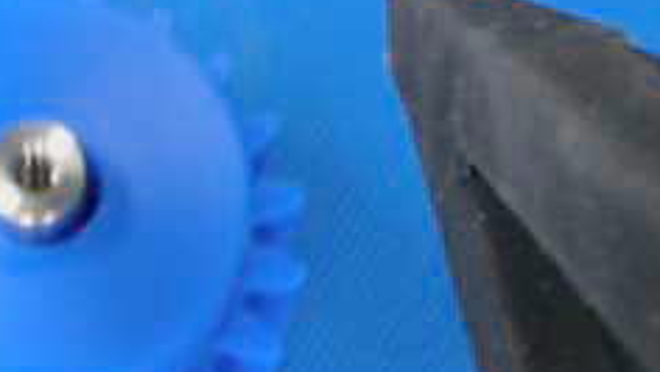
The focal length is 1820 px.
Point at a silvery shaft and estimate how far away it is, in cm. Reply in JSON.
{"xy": [32, 180], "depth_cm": 20.4}
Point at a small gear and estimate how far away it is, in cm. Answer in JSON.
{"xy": [43, 300], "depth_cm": 20.2}
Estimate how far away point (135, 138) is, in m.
0.210
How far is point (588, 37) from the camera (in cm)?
12.4
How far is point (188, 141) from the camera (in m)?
0.210
